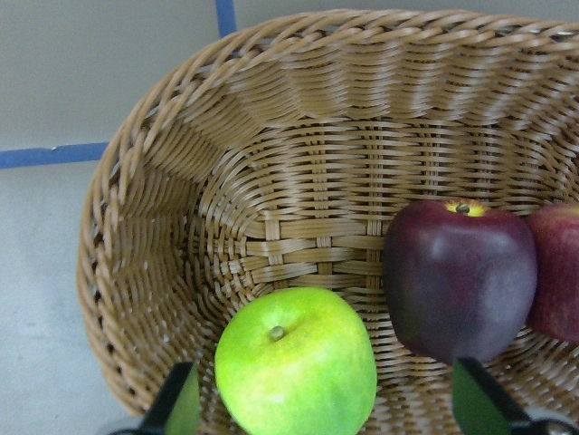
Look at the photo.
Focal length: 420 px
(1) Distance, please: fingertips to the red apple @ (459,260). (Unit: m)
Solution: roughly 0.092 m
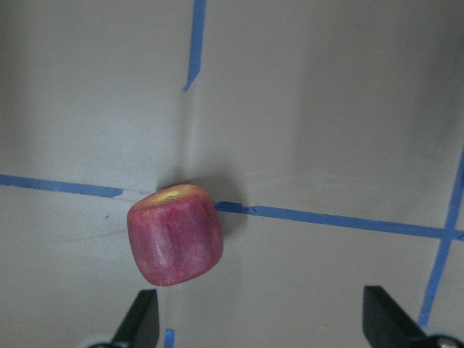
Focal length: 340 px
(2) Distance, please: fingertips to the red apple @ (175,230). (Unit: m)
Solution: roughly 0.107 m
